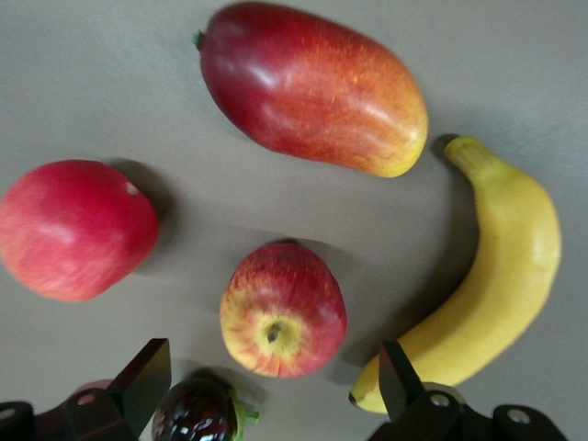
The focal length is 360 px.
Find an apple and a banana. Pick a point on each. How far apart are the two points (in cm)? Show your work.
Apple: at (282, 307), depth ≈ 18.2 cm
Banana: at (503, 293), depth ≈ 20.2 cm
Difference across the image ≈ 12.5 cm
Depth difference = 20.2 - 18.2 = 2.0 cm
Total distance = sqrt(difference across the image^2 + depth difference^2) = sqrt(12.5^2 + 2.0^2) = 12.7 cm
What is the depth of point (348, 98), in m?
0.158
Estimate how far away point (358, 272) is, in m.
0.243
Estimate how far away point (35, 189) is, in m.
0.174
